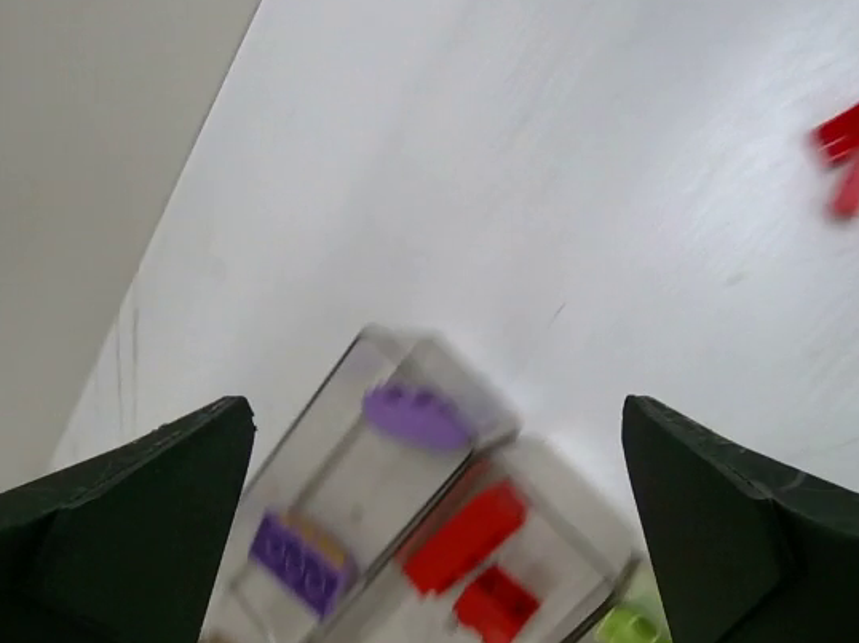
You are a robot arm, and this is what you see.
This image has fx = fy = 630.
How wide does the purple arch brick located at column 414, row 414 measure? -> 28 mm, roughly.
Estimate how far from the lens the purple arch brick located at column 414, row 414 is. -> Roughly 307 mm from the viewpoint.
